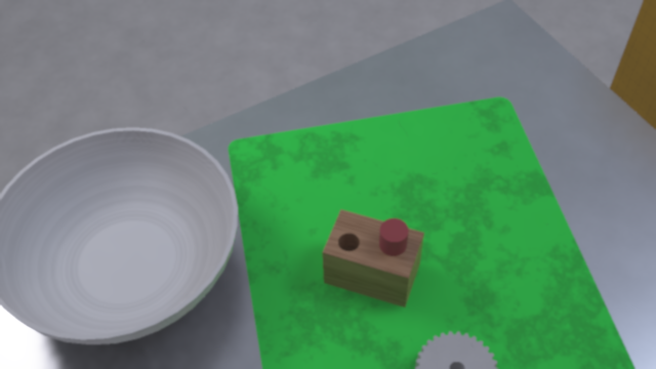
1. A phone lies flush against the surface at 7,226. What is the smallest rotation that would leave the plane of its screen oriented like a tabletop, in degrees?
About 65°.
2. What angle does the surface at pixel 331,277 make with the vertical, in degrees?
About 0°.
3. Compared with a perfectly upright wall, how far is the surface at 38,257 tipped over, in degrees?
About 50°.
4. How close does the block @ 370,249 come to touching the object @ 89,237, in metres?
About 0.062 m.
